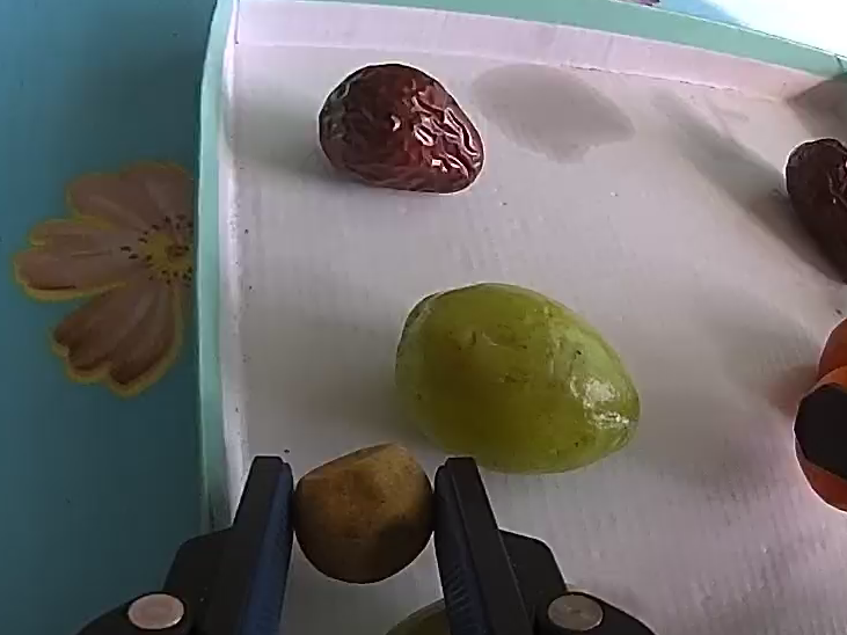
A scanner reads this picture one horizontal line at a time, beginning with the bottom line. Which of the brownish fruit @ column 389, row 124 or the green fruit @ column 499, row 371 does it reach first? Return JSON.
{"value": "the green fruit"}
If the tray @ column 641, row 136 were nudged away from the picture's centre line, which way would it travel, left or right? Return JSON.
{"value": "right"}
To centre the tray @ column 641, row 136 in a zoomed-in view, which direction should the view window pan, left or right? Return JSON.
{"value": "right"}
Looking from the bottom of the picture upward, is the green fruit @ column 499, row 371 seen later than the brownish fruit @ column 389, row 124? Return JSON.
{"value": "no"}
